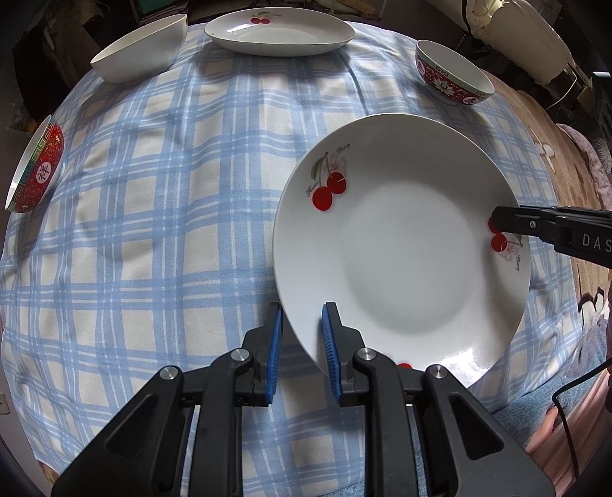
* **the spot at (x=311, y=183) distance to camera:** 13.2 centimetres
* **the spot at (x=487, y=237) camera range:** 14.5 centimetres
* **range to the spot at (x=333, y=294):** 13.4 centimetres
